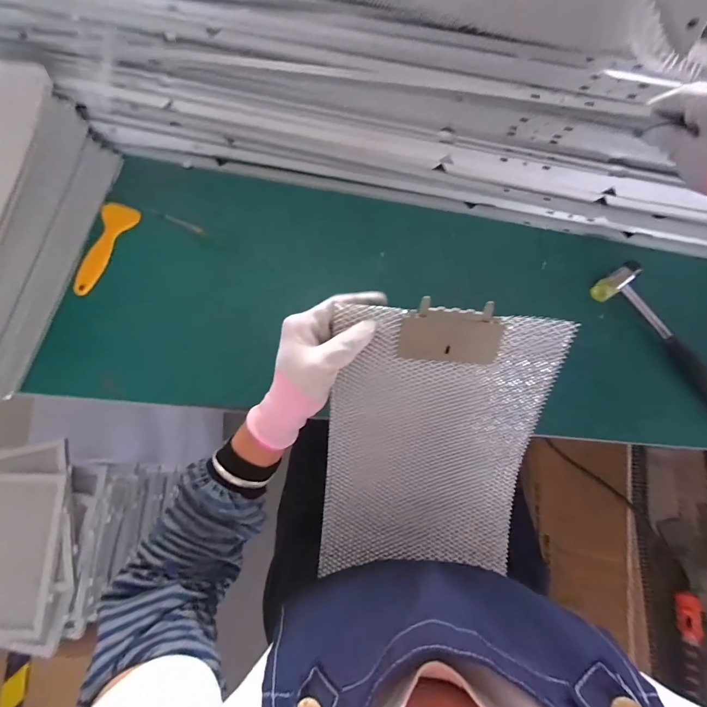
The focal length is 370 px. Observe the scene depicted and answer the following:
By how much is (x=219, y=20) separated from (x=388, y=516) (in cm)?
57.6

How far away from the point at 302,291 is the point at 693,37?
1.740 ft

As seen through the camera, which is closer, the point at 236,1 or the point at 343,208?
the point at 236,1

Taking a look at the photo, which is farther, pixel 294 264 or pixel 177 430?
pixel 177 430

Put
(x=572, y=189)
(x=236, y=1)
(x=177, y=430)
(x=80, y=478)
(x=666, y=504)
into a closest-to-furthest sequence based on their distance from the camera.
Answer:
(x=236, y=1) < (x=572, y=189) < (x=80, y=478) < (x=666, y=504) < (x=177, y=430)

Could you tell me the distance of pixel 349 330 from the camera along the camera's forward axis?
0.30 metres

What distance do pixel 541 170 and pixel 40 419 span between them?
1.21 metres

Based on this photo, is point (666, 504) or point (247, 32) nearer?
point (247, 32)

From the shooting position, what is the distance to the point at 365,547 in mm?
410

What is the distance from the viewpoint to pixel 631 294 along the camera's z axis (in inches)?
18.00

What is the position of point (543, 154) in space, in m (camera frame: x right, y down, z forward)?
(0.228, -0.238, 0.445)

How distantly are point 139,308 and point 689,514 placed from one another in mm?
1040

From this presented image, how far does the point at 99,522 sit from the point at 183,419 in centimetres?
36.7

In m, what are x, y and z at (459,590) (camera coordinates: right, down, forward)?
(0.078, 0.175, 0.274)

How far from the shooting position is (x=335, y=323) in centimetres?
31.3

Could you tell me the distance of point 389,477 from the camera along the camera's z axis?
406mm

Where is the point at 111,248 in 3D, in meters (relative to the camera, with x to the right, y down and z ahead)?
(-0.317, -0.137, 0.485)

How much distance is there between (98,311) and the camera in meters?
0.48

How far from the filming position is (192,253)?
21.63 inches

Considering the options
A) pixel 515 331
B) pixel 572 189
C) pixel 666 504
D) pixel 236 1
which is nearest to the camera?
pixel 515 331

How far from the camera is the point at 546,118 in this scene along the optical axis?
429 mm

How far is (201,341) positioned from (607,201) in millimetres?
589

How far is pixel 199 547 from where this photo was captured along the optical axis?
326mm
